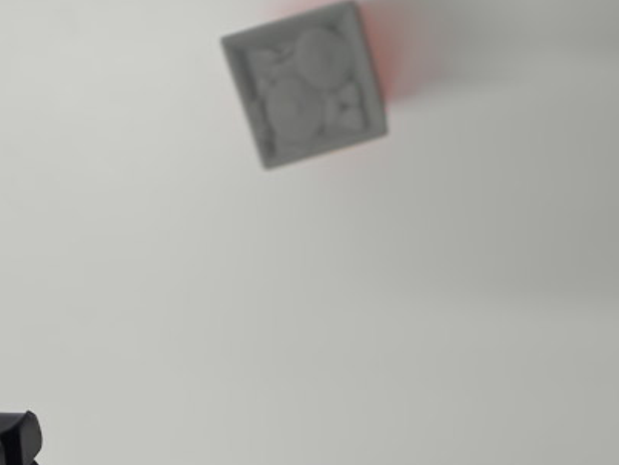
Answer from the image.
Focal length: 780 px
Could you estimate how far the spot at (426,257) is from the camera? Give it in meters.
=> Depth: 0.436 m.
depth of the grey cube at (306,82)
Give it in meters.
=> About 0.313 m from the camera.
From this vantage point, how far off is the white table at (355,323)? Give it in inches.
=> Somewhere near 17.8 in.
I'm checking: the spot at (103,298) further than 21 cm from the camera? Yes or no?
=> yes
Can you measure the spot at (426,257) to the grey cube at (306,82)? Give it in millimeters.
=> Around 159 mm, point to point.
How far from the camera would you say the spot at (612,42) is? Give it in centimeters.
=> Roughly 39.3 cm.
